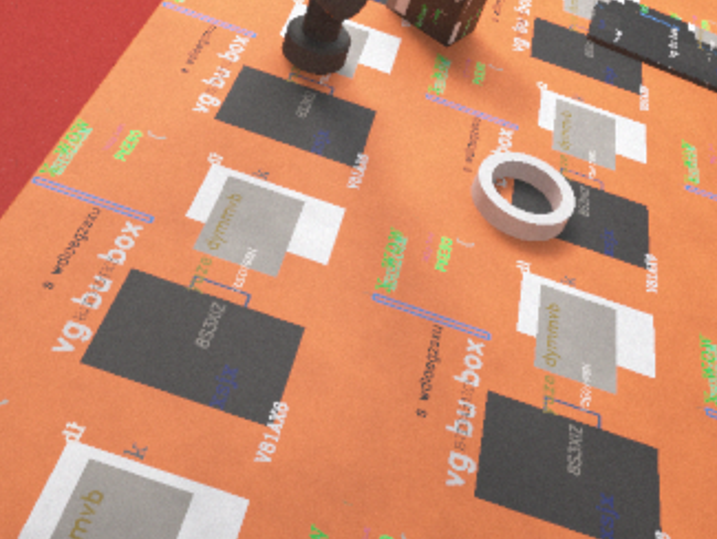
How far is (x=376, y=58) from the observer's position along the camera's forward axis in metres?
1.116

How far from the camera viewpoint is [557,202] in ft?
3.321

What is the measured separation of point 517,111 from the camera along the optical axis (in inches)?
44.08

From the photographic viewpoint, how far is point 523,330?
0.899m

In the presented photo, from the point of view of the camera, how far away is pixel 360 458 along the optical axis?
0.771 meters
